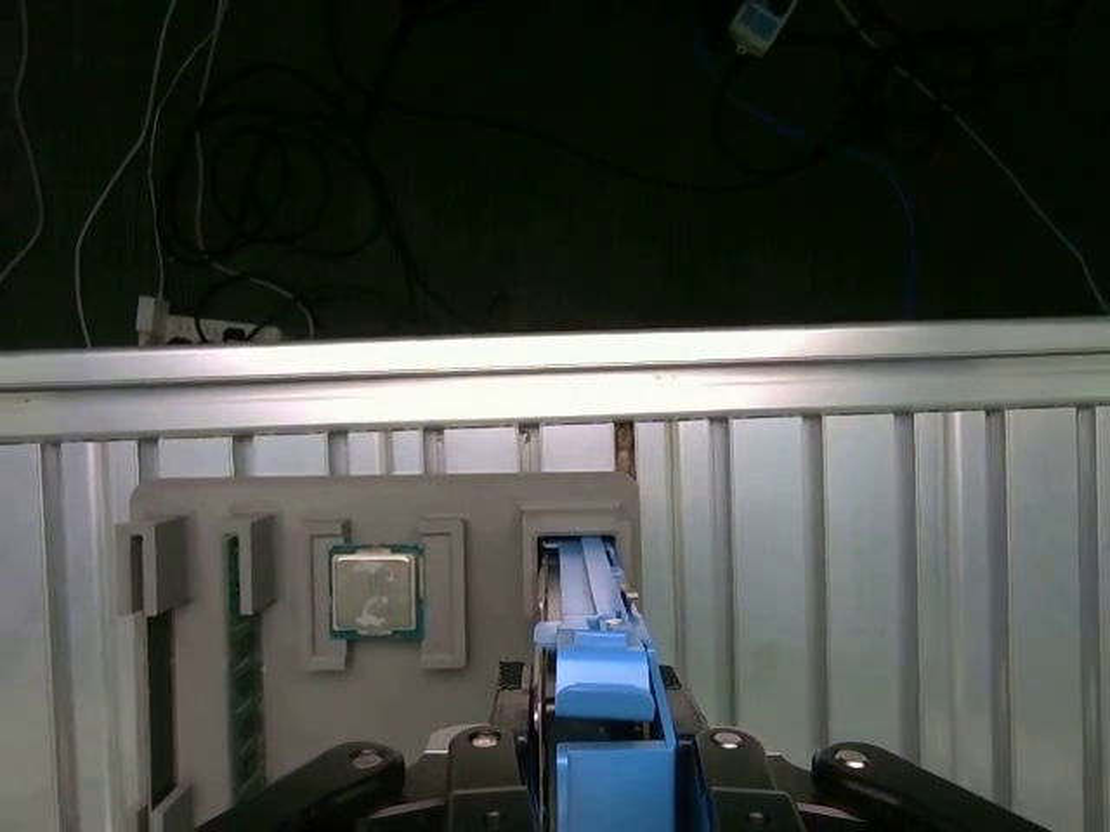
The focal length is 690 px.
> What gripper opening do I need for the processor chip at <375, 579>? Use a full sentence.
A gripper closing on the processor chip at <375, 579> needs an opening of about 0.035 metres.
